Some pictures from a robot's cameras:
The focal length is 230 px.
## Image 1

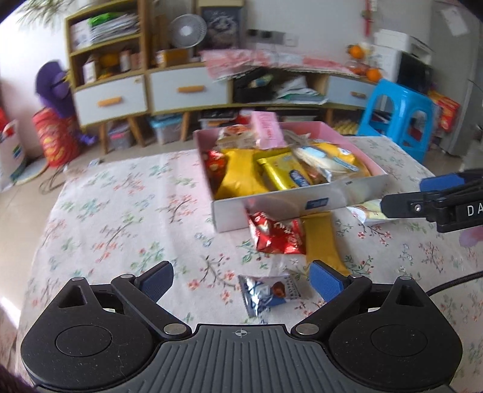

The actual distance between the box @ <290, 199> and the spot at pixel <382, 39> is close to 163cm.
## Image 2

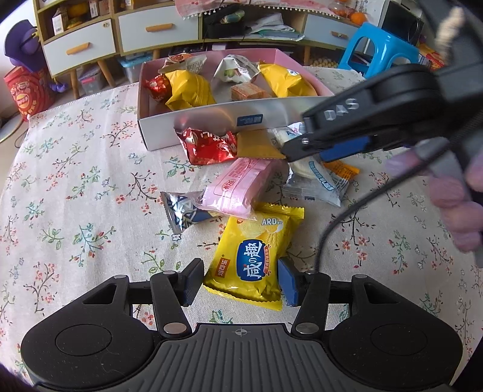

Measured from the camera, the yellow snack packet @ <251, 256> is 15cm away.
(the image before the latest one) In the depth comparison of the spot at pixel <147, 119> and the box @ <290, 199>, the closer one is the box @ <290, 199>.
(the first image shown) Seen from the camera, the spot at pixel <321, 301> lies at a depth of 19cm.
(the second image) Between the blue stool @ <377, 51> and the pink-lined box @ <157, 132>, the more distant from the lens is the blue stool.
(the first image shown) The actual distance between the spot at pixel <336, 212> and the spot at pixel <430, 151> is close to 187cm.
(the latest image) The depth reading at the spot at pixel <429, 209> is 23cm.
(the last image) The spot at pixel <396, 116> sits 8cm from the camera.
